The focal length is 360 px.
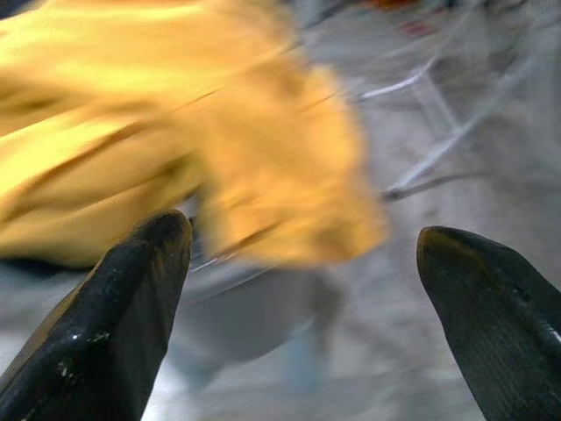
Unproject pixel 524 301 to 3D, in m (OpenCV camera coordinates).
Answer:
(0.042, 0.016, 0.062)

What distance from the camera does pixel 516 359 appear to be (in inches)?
2.45

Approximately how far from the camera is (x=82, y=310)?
0.194ft

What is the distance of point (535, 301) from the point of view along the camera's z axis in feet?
0.202

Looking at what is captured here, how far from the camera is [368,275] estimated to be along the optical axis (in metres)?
0.895

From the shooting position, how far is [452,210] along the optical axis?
0.987 metres

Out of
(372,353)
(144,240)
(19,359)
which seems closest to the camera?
(19,359)

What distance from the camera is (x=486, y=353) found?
0.231ft

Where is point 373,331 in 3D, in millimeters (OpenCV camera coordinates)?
(208, 281, 833)

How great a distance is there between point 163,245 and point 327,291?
83.0 cm

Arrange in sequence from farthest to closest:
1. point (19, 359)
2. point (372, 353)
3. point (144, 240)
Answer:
point (372, 353)
point (144, 240)
point (19, 359)

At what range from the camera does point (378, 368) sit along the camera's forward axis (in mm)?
793

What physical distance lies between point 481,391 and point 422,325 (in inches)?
33.51

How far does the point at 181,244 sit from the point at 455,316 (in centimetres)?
6.9

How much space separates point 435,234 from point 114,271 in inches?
3.04

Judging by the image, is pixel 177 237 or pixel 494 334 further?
pixel 177 237

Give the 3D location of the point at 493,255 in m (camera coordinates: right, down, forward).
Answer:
(0.043, 0.009, 0.074)

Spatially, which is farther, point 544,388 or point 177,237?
point 177,237

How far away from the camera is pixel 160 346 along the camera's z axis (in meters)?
0.080

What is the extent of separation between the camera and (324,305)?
86.0cm

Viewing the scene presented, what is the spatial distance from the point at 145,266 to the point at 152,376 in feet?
0.084

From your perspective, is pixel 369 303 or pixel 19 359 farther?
pixel 369 303

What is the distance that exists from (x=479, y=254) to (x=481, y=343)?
18 mm
